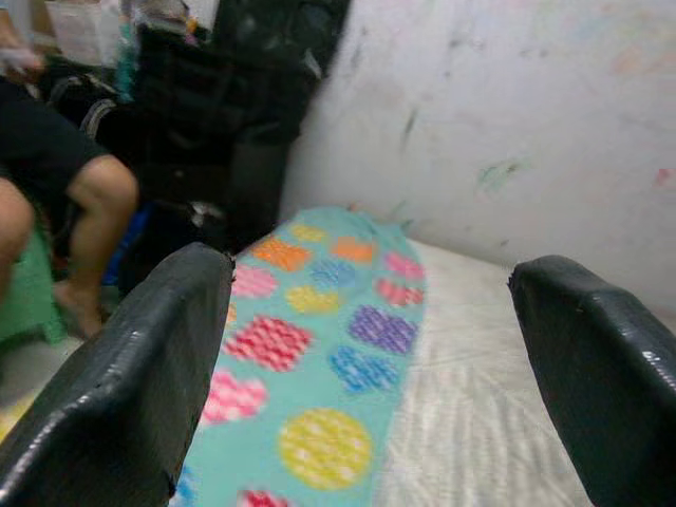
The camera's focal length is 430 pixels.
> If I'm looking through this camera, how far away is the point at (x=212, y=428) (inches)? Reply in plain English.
The distance between the lens and the point at (x=212, y=428) is 23.1 in.
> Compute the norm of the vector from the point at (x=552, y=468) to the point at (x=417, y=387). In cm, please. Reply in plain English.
The distance from the point at (x=552, y=468) to the point at (x=417, y=387) is 23.0 cm.
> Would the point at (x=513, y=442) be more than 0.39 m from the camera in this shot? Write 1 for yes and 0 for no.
1
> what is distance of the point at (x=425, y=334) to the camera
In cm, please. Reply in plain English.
The distance between the lens and the point at (x=425, y=334) is 91.4 cm.
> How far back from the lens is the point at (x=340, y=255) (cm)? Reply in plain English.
From the viewpoint of this photo, the point at (x=340, y=255) is 117.1 cm away.
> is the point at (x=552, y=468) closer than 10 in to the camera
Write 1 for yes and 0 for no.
0
